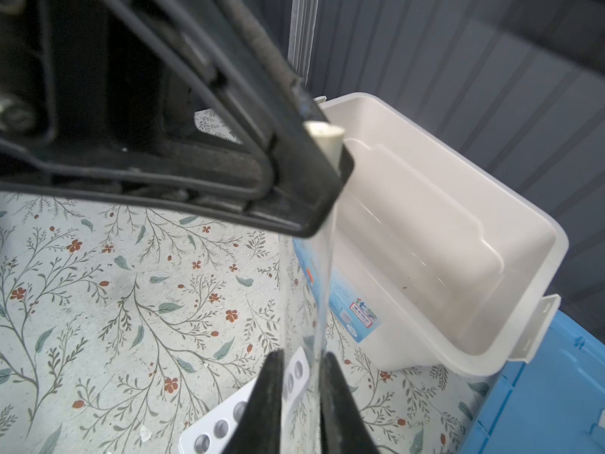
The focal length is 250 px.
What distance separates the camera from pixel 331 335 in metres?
0.356

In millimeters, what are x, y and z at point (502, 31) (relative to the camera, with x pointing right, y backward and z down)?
(297, -372, -271)

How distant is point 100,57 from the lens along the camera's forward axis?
55mm

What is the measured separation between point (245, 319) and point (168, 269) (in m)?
0.136

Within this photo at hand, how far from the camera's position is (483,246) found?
0.351 m

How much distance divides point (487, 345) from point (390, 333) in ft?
0.269

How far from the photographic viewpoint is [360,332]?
31.5 centimetres

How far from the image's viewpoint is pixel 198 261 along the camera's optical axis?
390 millimetres

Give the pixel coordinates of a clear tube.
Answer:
(323, 275)

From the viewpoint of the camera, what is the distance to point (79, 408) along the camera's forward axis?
0.275 meters

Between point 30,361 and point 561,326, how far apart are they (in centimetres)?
72.6

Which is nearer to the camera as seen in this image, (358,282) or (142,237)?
(358,282)

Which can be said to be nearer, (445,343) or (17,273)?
(445,343)

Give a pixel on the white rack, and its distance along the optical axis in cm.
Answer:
[227, 416], 25.0 cm

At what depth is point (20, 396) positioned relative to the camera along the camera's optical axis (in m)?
0.274

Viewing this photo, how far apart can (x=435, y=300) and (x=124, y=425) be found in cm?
42.6

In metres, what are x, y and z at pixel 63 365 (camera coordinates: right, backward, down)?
(-0.275, -0.295, 0.149)

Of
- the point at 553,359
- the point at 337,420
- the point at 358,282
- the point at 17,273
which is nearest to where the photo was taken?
the point at 337,420

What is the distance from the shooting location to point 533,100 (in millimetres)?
374
